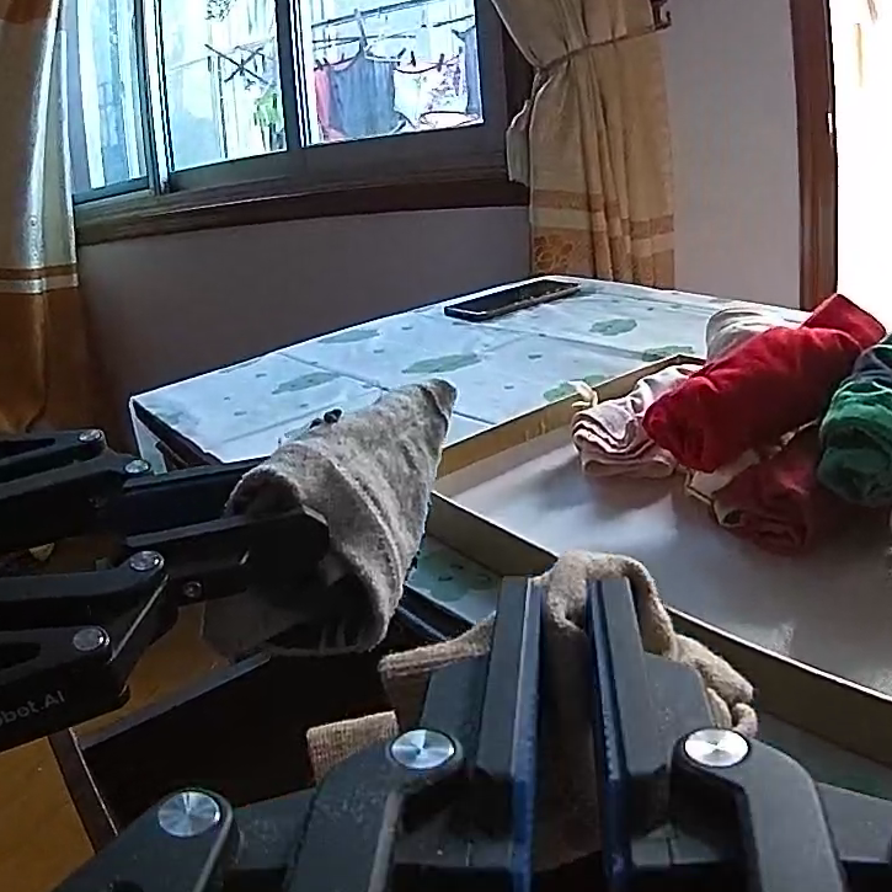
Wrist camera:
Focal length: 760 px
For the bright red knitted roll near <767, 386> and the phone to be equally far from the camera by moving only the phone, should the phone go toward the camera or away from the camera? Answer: toward the camera
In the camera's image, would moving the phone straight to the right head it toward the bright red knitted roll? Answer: yes
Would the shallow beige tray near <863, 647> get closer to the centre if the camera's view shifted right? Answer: yes
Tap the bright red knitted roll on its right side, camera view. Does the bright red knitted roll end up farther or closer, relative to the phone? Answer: closer
